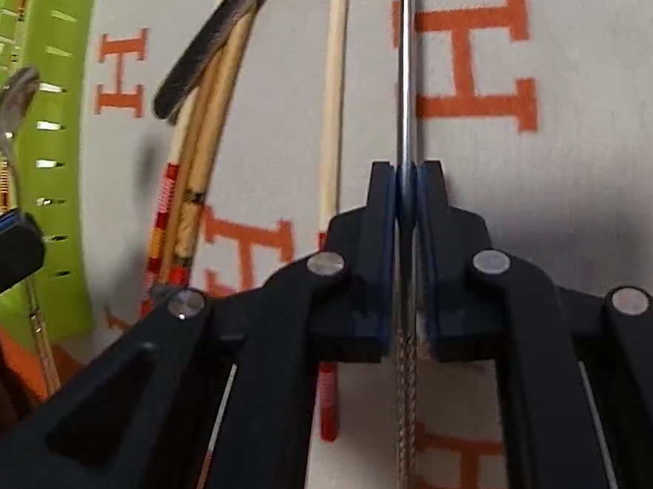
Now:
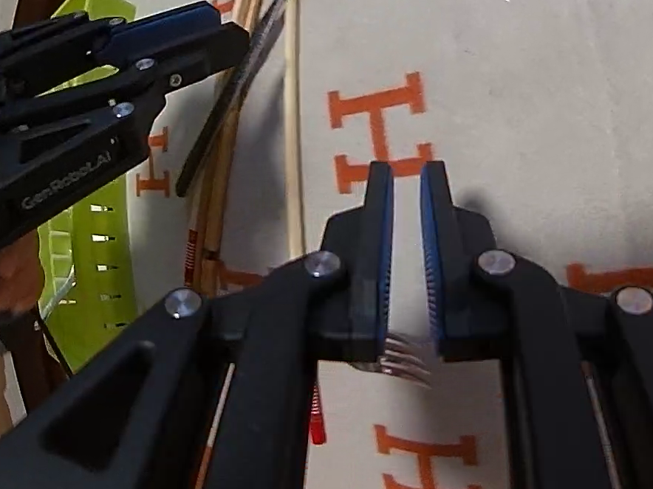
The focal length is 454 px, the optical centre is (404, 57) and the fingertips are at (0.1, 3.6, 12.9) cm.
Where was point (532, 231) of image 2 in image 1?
[646, 192]
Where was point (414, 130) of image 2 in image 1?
[513, 60]
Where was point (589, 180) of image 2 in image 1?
out of view
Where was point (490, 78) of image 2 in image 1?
[609, 12]
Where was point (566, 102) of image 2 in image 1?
out of view
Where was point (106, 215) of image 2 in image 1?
[56, 135]
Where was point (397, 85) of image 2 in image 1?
[492, 3]
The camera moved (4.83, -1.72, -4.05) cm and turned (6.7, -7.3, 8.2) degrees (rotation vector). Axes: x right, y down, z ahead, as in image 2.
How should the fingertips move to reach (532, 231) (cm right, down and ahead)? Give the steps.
Match in image 1: (646, 192)
Lens distortion: too large to triangulate
Depth by eye ≈ 14.3 cm
Right of the camera ≈ 4.4 cm
Down from the camera ≈ 5.9 cm
Offset = (right, down, depth) - fingertips = (4.4, 5.9, 14.3) - (0.1, 3.6, 12.9) = (4.3, 2.3, 1.4) cm
Between the fingers? no
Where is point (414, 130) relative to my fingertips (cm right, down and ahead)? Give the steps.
Match in image 1: (513, 60)
Lens distortion: small
Corrected for the turn = (513, 60) rotated by (-6.7, 7.3, -8.2) degrees = (580, 94)
Disparity in x = 580 - 414 = 166 px
Pixels from centre = 580 - 404 = 176 px
Depth = (focal length * move right - pixels from centre * move ahead) / disparity = (454 * 4.83 - 176 * (-4.05)) / 166 = (2192.82 - (-712.8)) / 166 = 2905.62 / 166 = 17.5 cm
Right of the camera = (x - centre x) * depth / focal length = (414 - 404) * 17.5 / 454 = 0.4 cm
Down from the camera = (y - centre y) * depth / focal length = (130 - 57) * 17.5 / 454 = 2.8 cm
Offset = (right, down, depth) - fingertips = (0.4, 2.8, 17.5) - (0.1, 3.6, 12.9) = (0.3, -0.8, 4.6) cm
Between the fingers? no
